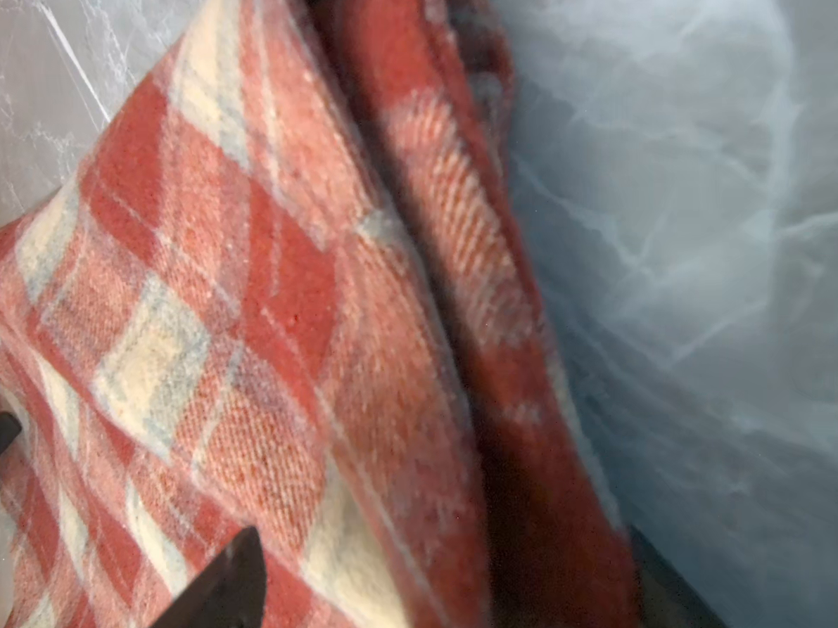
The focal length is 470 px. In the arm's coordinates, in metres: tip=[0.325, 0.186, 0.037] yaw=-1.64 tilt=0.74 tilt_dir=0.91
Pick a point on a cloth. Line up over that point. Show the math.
Cloth: at (257, 333)
Going straight down, the gripper lands at: (493, 497)
Error right in the picture ~ -0.045 m
Error up in the picture ~ 0.038 m
Picture right, in the arm's axes = (cos(yaw), sin(yaw)) = (cos(-1.64), sin(-1.64)) = (-0.069, -0.998)
Picture up, in the arm's axes = (-sin(yaw), cos(yaw)) = (0.998, -0.069)
Move = error right * picture right + error up * picture up = -0.045 * (-0.069, -0.998) + 0.038 * (0.998, -0.069) = (0.041, 0.042) m
Goal = tip + move = (0.325, 0.186) + (0.041, 0.042) = (0.366, 0.228) m
Length of the move = sqrt(0.041**2 + 0.042**2) = 0.059 m
Lined up before moving (within 0.02 m)? 0.059 >= 0.02, so no
